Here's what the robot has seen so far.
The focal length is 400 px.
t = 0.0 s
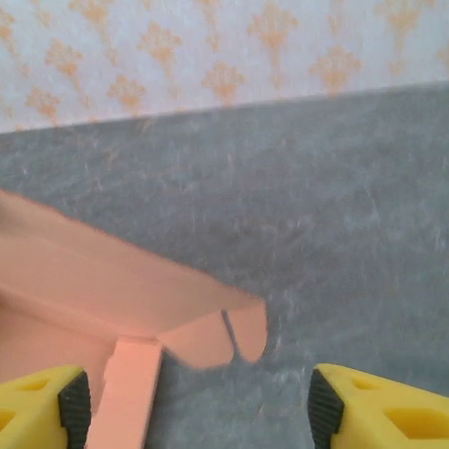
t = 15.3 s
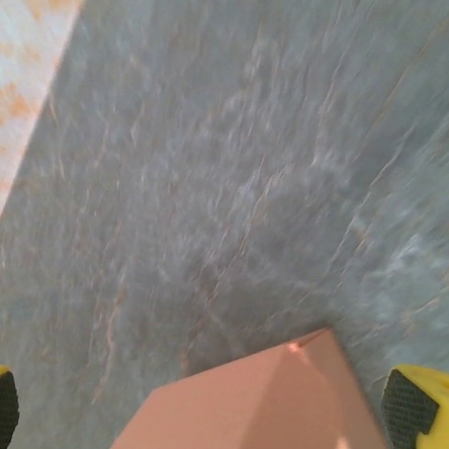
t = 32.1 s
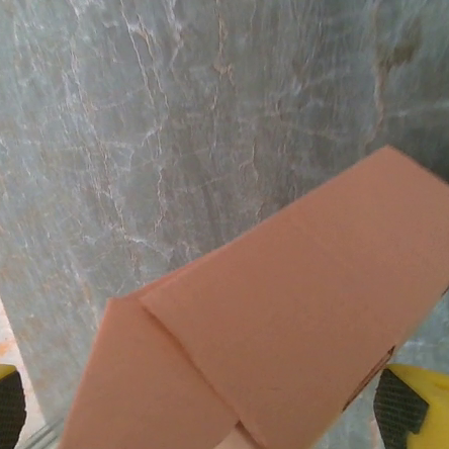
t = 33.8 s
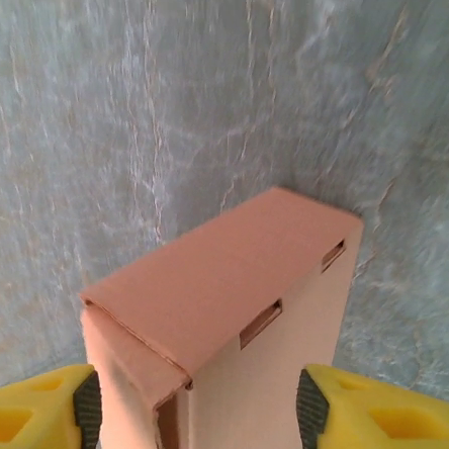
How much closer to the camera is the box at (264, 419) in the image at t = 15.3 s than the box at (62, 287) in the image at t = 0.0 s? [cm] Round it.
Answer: 9
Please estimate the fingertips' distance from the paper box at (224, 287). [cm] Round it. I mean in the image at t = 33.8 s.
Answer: 3
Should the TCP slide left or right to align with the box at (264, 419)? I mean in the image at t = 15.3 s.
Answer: right
